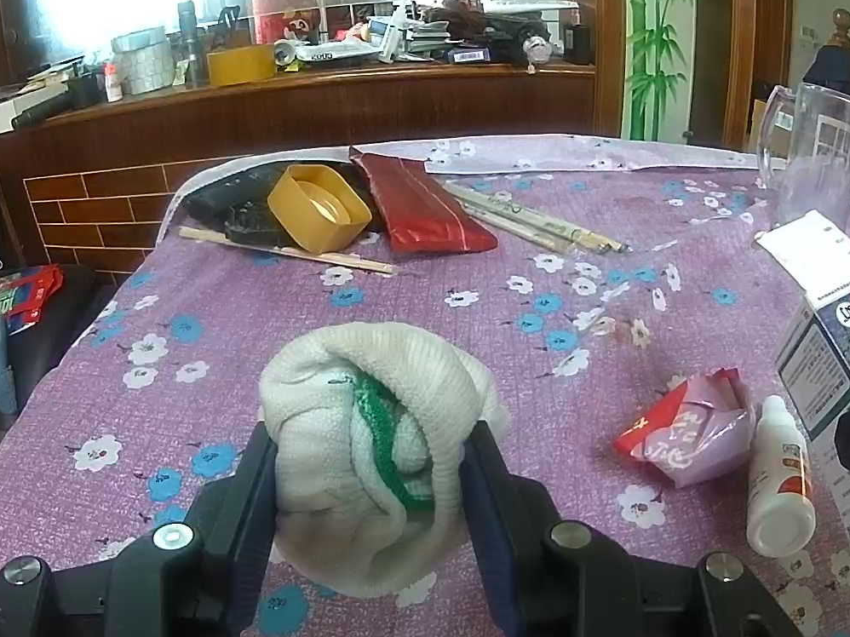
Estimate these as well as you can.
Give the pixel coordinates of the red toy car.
not in the image

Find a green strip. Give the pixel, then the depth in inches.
(382, 438), 4.0 inches

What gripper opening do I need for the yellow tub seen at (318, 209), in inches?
2.9 inches

